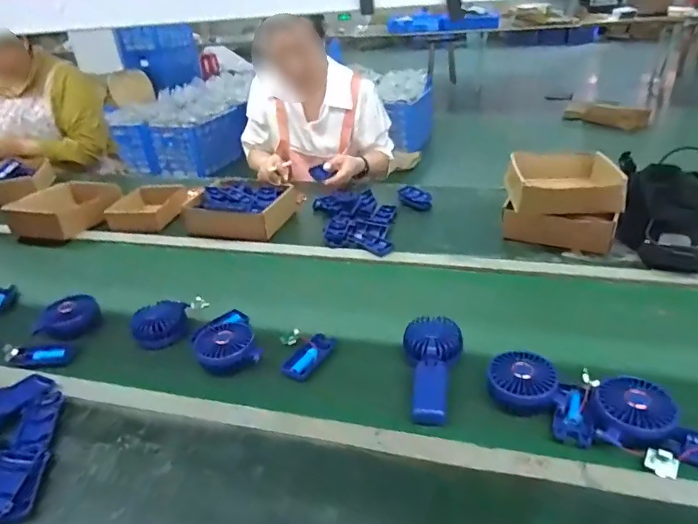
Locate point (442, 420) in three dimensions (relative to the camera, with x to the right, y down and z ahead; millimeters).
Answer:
(115, 195, 594)

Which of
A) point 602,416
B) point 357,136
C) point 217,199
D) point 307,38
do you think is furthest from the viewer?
point 357,136

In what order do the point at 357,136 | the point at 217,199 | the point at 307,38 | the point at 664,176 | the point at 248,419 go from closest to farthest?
the point at 248,419 → the point at 664,176 → the point at 217,199 → the point at 307,38 → the point at 357,136

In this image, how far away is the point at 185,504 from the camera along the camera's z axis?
0.543 metres

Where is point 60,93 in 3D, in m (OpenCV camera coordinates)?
(-0.957, -0.559, 1.657)

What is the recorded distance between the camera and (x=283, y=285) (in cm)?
95.1

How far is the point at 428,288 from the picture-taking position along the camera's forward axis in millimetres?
931

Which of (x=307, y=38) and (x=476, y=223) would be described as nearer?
(x=476, y=223)

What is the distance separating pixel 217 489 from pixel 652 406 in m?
0.505

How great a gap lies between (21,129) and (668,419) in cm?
199.1

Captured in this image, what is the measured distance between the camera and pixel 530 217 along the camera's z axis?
0.920 m

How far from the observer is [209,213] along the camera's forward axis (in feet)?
3.840

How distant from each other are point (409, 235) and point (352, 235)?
122mm

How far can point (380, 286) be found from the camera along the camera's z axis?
94.7 cm

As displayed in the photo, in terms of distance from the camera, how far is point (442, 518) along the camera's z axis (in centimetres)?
47.6

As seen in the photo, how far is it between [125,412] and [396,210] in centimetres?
71.9

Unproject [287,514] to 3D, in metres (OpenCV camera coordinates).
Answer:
(-0.063, 0.263, 0.509)

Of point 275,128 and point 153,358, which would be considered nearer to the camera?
point 153,358

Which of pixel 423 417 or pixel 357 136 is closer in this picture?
pixel 423 417

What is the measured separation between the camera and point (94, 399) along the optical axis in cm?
69.6

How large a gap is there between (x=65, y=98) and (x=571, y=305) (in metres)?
1.680

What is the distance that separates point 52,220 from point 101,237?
10.4 centimetres

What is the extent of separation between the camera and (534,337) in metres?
0.895
